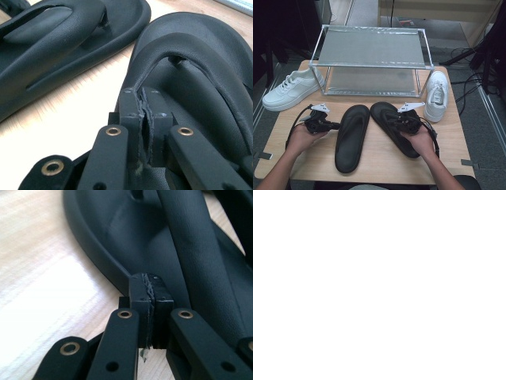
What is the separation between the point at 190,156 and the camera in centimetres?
5.9

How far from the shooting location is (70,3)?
0.555 feet

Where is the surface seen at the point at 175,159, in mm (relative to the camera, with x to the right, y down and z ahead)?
(18, 24, 68)

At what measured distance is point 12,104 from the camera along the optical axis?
0.178m

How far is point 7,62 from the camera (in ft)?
0.646

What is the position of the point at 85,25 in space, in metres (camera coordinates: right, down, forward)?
(-0.037, -0.063, 0.164)

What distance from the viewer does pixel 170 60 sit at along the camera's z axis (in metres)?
0.150

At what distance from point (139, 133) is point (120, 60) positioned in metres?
0.135

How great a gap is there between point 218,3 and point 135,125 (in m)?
0.209

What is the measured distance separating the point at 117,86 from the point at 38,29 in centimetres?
11.3

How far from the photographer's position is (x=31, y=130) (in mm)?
184

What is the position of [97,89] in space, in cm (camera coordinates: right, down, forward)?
(-3.0, -0.6, 19.2)

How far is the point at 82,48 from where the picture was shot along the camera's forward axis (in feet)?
0.615

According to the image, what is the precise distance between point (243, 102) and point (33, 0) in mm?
328

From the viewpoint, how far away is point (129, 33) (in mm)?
195

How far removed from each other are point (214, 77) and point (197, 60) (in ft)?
0.044

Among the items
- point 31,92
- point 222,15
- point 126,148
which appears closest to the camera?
point 126,148

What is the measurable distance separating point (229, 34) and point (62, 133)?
179 millimetres

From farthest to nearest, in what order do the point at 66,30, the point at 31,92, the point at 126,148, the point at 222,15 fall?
the point at 222,15 > the point at 31,92 > the point at 66,30 > the point at 126,148

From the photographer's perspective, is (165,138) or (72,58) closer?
(165,138)

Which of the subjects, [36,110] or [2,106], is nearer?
[2,106]

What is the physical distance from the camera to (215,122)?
0.116 metres

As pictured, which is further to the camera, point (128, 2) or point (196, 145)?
point (128, 2)
